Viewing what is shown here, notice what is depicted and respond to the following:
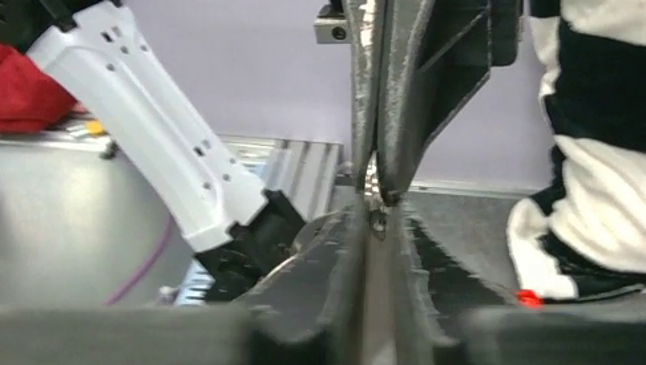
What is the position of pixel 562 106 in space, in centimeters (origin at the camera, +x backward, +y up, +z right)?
(-58.2, 8.0, 25.4)

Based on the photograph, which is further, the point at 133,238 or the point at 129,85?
the point at 133,238

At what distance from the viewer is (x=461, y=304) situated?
0.078 m

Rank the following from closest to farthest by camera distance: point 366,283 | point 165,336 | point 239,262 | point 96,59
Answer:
point 165,336, point 366,283, point 96,59, point 239,262

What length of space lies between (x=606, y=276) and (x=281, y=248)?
351 millimetres

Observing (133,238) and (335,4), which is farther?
(133,238)

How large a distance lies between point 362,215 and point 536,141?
65.6 centimetres

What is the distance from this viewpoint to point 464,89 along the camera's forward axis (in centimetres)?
18.7

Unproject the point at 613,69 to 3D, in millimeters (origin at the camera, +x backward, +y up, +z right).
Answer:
(-497, 103, 267)

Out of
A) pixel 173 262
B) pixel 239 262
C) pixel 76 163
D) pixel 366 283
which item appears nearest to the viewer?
pixel 366 283

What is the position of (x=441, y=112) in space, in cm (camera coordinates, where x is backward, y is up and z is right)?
(-18.0, 2.3, 3.8)

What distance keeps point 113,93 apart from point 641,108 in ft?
1.469

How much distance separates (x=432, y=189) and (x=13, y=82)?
1.933 feet

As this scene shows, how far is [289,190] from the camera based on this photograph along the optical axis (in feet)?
2.381

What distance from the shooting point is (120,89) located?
419mm

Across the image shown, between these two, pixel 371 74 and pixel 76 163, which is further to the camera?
pixel 76 163

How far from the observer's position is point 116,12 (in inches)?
16.84

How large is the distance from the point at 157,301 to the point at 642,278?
0.494 metres

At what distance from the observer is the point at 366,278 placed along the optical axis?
0.096 m

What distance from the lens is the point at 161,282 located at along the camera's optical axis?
614 mm

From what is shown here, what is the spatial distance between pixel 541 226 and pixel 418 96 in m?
0.537

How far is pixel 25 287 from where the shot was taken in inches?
24.05

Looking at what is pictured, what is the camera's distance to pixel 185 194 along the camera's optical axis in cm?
44.9
